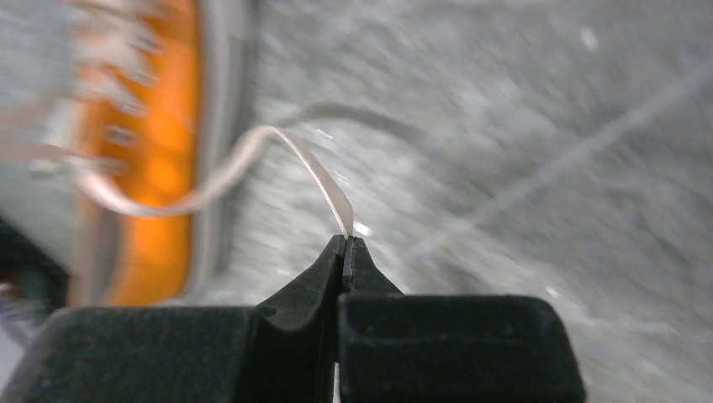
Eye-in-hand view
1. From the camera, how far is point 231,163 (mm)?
218 millimeters
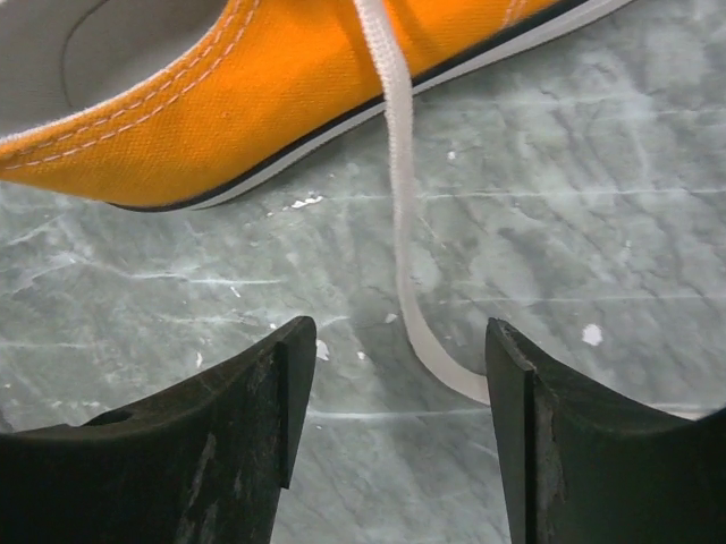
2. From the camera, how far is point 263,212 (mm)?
172 millimeters
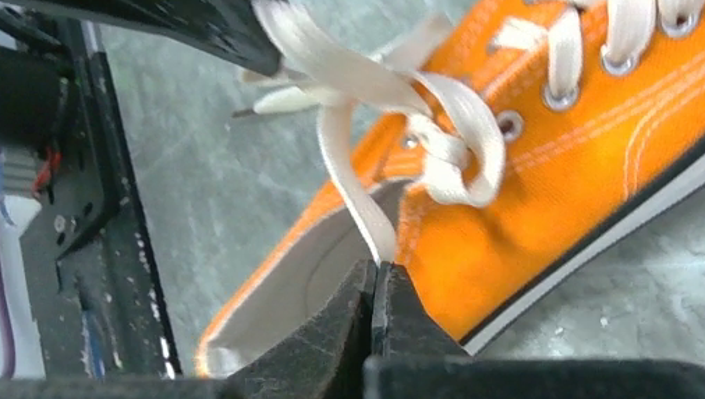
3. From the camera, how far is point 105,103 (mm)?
394 millimeters
